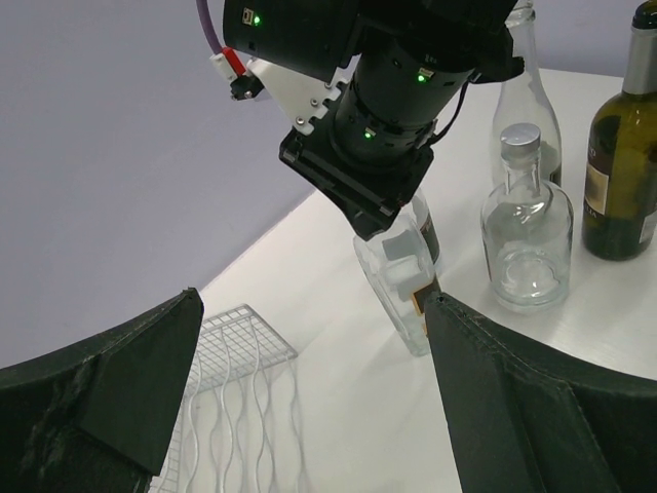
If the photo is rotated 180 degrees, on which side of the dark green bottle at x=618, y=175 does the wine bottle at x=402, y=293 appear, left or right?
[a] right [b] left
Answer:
[a] right
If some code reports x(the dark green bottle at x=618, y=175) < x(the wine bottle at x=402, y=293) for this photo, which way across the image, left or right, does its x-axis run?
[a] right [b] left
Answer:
[b] left
